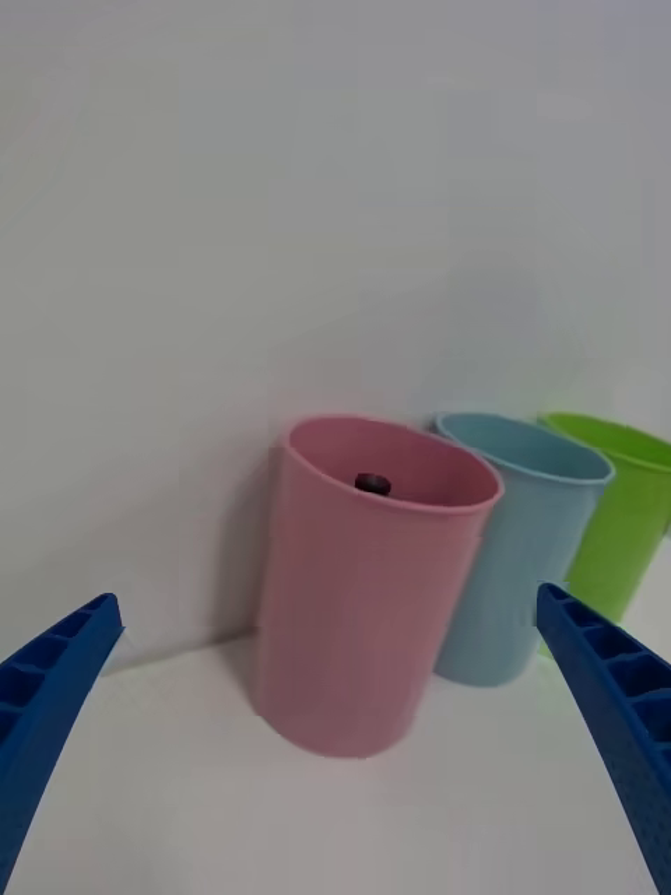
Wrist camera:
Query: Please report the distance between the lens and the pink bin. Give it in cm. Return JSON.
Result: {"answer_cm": 36.4}
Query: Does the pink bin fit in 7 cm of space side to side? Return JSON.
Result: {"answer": false}
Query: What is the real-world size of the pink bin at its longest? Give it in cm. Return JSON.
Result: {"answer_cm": 26.1}
